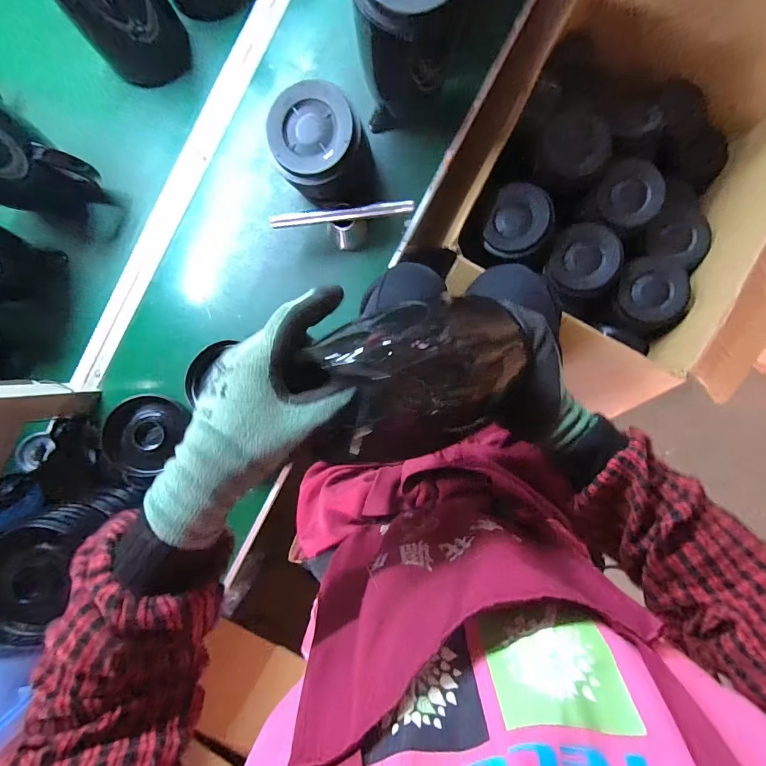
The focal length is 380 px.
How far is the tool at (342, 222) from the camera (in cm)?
55.7
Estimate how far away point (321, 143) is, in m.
0.47
